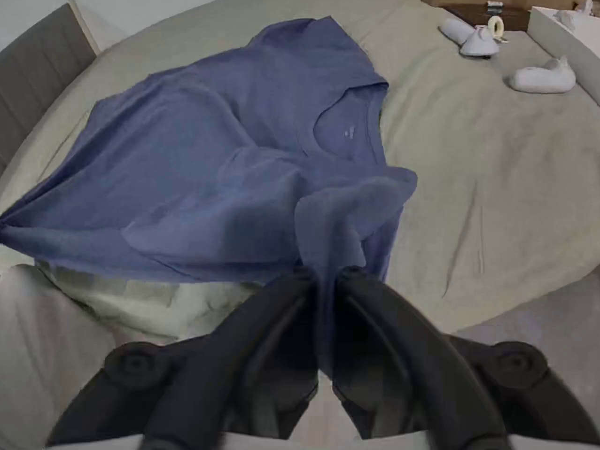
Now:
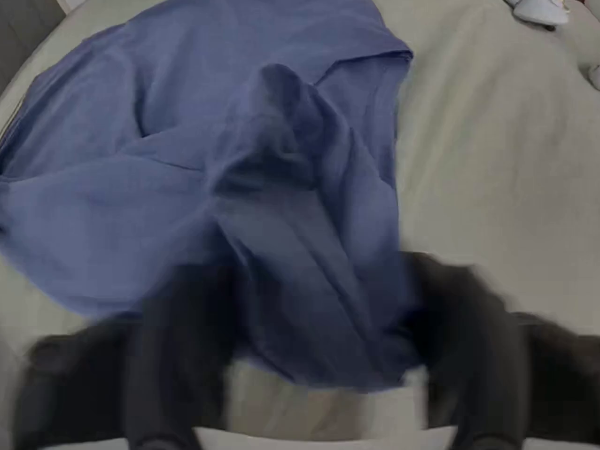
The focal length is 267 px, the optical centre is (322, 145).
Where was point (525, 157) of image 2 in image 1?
[452, 128]
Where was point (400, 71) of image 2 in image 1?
[381, 94]
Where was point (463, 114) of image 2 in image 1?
[417, 112]
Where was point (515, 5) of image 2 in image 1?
[461, 45]
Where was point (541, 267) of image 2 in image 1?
[462, 175]
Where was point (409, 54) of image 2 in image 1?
[386, 84]
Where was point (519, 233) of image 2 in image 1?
[447, 161]
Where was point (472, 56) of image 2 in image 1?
[425, 82]
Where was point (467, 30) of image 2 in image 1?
[425, 67]
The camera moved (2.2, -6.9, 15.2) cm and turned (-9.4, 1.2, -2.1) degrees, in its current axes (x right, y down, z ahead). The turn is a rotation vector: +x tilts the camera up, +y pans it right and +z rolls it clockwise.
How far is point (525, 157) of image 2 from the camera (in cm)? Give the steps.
Match in image 1: (452, 128)
Lens distortion: too large to triangulate
Depth by eye ≈ 13.5 cm
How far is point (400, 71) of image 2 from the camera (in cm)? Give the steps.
Match in image 1: (381, 94)
Lens distortion: small
Corrected for the turn = (381, 94) rotated by (9.4, -1.2, 2.1) degrees = (380, 49)
Shift in y = 49 - 71 = -22 px
Pixels from centre = 49 - 145 = -96 px
Depth = (focal length × move down - pixels from centre × move ahead) / shift = (267 × (-6.9) - (-96) × 15.2) / (-22) = (-1842.3 - (-1459.2)) / (-22) = -383.1 / (-22) = 17.4 cm
